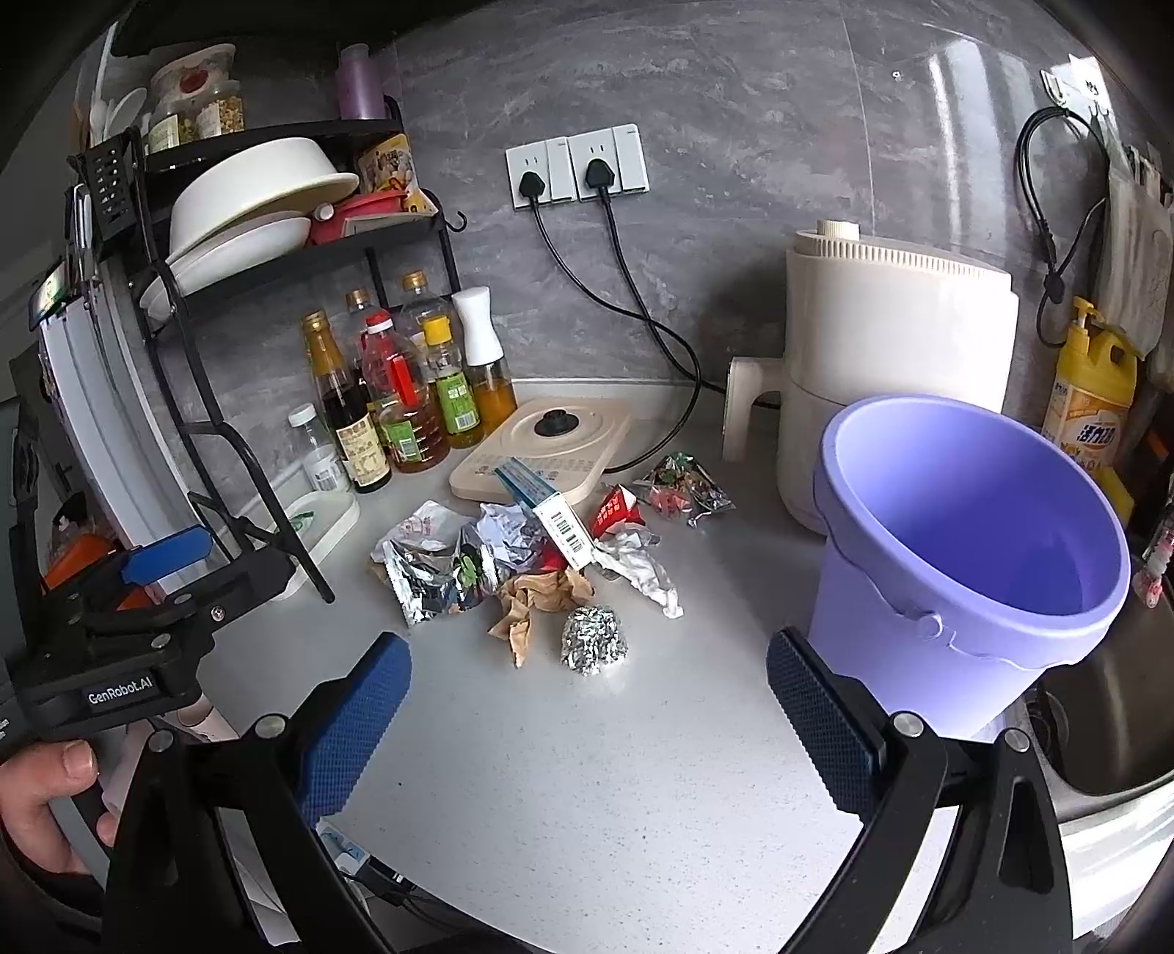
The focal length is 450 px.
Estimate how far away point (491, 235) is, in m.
0.53
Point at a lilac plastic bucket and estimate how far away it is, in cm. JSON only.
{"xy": [952, 617], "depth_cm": 11.5}
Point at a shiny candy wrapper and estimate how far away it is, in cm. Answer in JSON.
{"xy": [593, 641], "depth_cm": 29.2}
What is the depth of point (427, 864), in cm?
19.6
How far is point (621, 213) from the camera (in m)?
0.46
